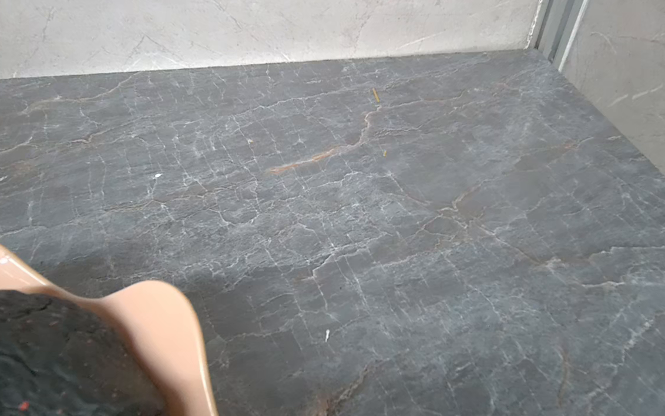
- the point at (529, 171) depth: 29.0 centimeters.
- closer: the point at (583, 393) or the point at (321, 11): The point at (583, 393).
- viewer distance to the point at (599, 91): 40.3 centimeters.
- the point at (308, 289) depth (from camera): 22.4 centimeters.
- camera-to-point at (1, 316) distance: 12.3 centimeters.
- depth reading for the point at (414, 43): 45.2 centimeters.
